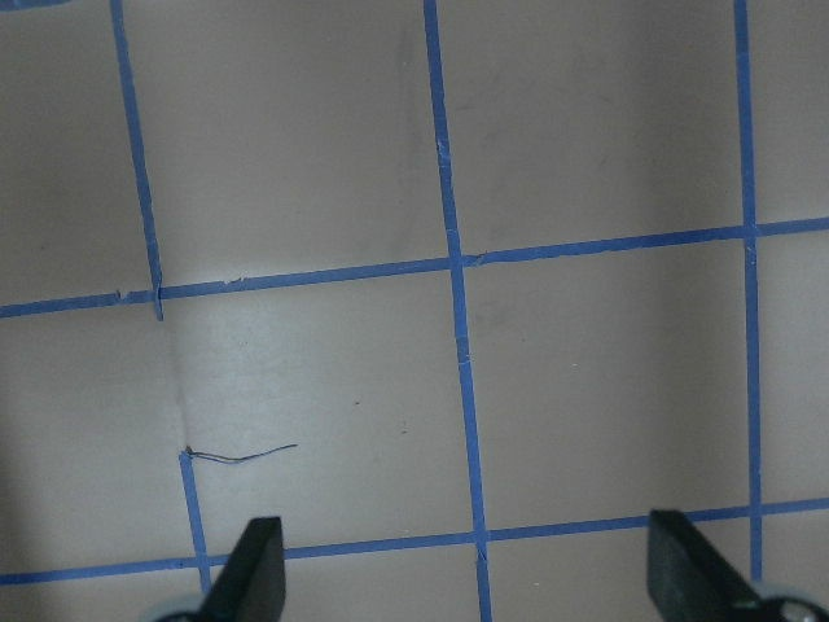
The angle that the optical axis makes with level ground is 82°.
